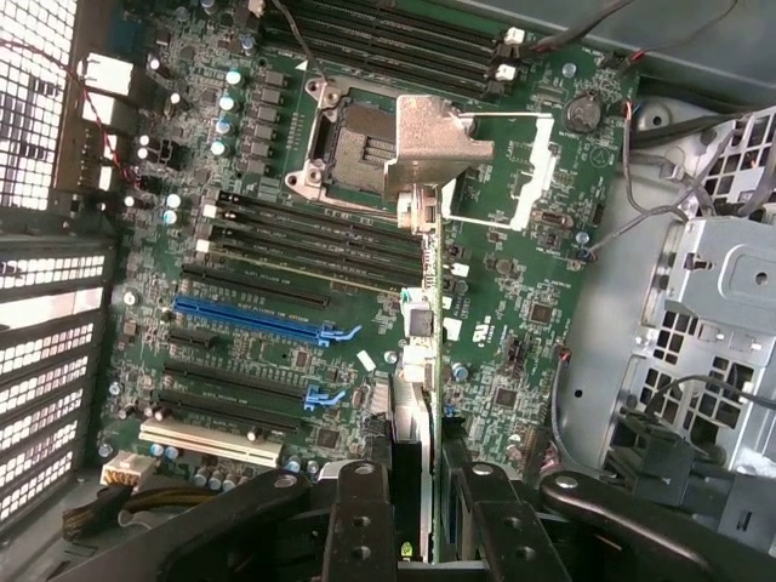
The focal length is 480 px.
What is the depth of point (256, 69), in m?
0.280
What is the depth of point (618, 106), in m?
0.289
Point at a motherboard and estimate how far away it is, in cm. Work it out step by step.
Pixel: (300, 303)
Endpoints: (120, 232), (585, 261)
Size in pixels = sqrt((585 - 120)^2 + (261 - 232)^2) = 466 px
Physical size ≈ 28.9 cm
Distance from the camera = focal length * physical size / size in pixels = 480 * 28.9 / 466 = 29.8 cm
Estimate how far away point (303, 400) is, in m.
0.301
